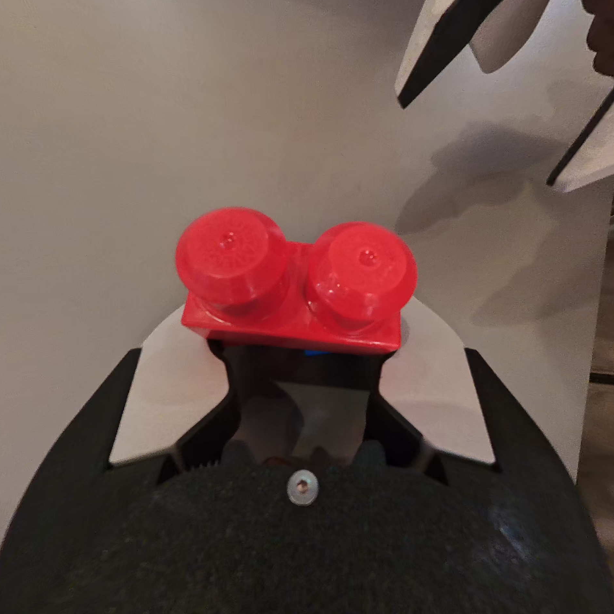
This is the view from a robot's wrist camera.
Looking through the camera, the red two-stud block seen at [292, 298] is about 7.7 cm away.
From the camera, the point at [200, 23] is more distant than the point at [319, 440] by 3.7 cm.
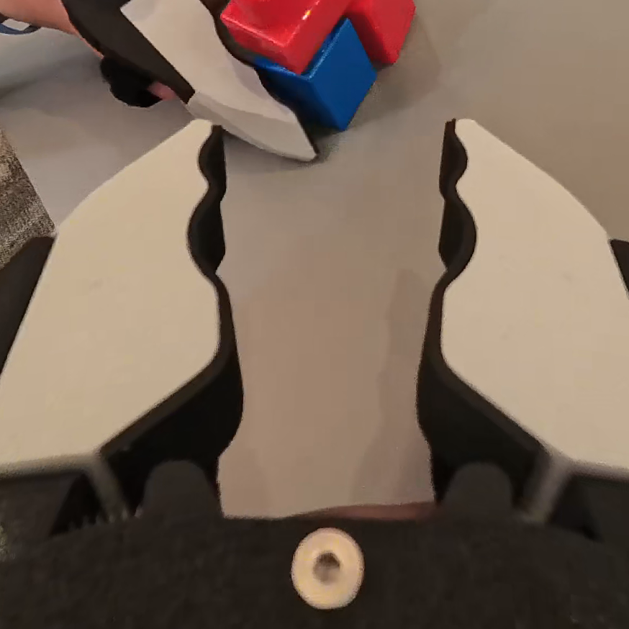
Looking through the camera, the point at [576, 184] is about 19.2 cm away.
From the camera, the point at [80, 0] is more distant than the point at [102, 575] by 13.3 cm.
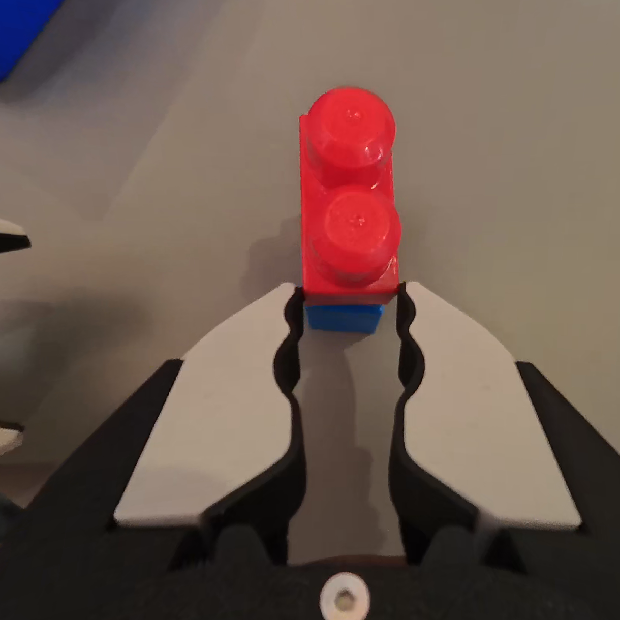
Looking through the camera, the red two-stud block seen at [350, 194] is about 11.5 cm away.
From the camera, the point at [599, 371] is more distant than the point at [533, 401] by 10.5 cm.
